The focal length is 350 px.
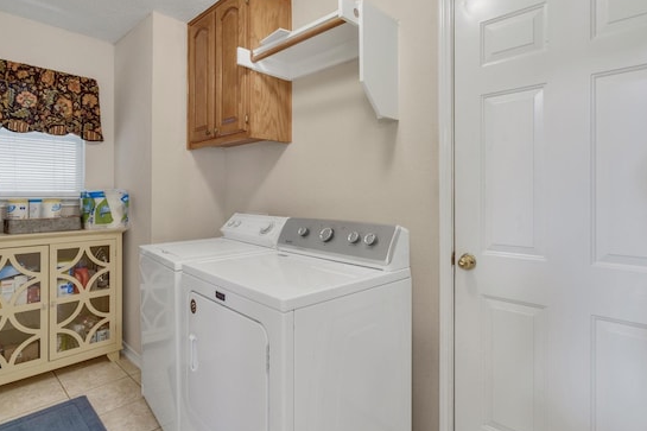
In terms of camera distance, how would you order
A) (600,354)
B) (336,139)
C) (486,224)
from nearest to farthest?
1. (600,354)
2. (486,224)
3. (336,139)

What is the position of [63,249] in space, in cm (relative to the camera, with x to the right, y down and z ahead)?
(-176, 23, 236)

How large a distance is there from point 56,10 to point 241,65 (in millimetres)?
1439

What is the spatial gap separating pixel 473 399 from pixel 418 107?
1290 mm

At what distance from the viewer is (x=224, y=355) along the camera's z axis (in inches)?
50.0

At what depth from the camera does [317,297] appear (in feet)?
3.72

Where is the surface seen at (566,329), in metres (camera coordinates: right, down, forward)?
(0.86, 0.40, 1.29)

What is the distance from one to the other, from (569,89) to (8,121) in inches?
123

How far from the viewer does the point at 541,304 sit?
1.34 m

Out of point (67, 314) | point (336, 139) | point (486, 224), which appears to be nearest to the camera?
point (486, 224)

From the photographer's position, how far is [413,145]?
1650 mm

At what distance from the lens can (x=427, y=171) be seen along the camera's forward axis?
1.60m

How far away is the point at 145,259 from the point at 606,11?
7.41 ft

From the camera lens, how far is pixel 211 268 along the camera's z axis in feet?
4.74

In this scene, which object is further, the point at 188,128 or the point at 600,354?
the point at 188,128

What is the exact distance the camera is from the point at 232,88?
2126mm

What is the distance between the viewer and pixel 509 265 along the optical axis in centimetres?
141

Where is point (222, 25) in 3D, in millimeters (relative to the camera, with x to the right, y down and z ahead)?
(-643, -1211, 2195)

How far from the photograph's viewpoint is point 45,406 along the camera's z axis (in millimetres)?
2063

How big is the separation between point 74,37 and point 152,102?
0.98 m

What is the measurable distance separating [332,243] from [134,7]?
2079 millimetres

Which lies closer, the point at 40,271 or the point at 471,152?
the point at 471,152

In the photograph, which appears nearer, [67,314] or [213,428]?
[213,428]
